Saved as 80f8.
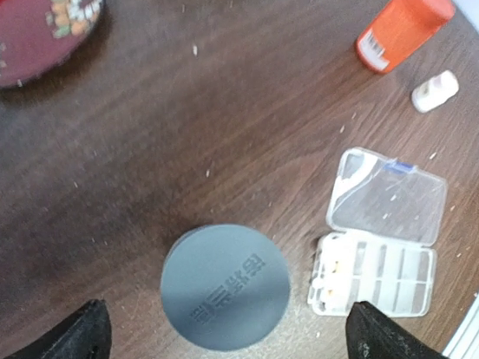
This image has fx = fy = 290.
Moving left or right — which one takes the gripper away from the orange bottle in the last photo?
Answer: left
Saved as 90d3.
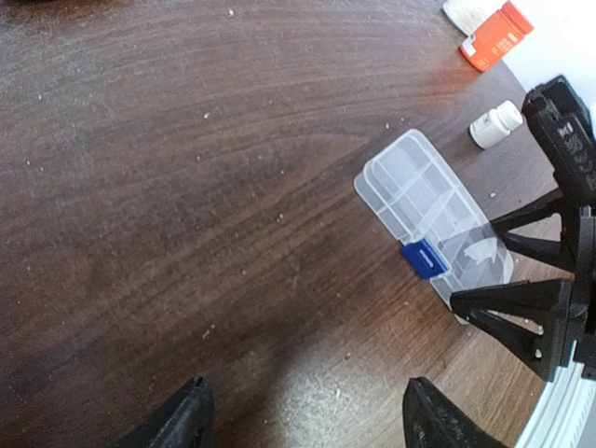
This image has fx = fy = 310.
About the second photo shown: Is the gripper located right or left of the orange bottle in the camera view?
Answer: left
